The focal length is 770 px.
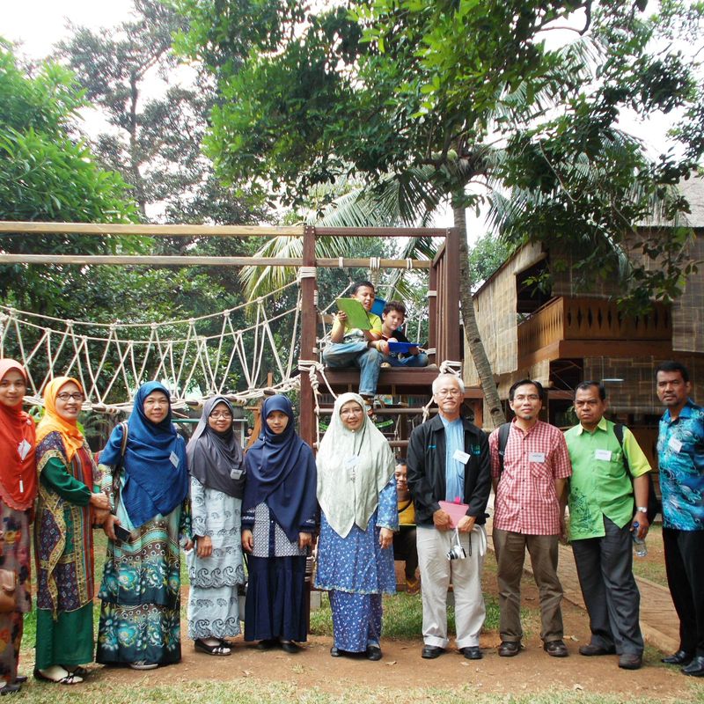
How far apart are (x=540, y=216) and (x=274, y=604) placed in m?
4.22

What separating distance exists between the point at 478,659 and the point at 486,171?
5.48 meters

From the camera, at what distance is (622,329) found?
9.12m

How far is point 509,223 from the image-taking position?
838 cm

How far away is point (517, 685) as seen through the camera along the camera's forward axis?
11.3 feet

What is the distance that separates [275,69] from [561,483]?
12.7ft

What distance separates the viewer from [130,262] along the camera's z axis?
529 cm

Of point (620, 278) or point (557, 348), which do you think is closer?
point (620, 278)

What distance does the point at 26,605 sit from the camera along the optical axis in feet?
10.8

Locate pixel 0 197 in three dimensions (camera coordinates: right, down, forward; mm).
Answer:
(-3284, -1443, 7203)

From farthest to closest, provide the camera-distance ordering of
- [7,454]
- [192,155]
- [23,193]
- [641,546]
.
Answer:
[192,155] → [23,193] → [641,546] → [7,454]

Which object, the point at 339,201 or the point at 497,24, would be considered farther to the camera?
the point at 339,201

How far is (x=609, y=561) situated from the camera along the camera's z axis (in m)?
3.77

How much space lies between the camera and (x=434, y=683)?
3.46 metres

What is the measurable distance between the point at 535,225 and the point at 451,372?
2.56 meters

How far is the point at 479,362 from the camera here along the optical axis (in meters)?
7.61

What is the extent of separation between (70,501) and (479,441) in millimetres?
2003

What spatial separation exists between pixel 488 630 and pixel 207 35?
15.8 feet

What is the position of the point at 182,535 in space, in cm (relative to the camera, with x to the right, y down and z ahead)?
(-84, 91, 384)

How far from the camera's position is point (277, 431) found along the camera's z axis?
4.08 metres

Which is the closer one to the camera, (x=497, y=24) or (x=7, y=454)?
(x=7, y=454)

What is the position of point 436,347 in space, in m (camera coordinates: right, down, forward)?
(0.57, -0.03, 5.20)

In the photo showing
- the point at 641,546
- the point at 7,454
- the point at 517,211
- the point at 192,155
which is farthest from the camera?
the point at 192,155
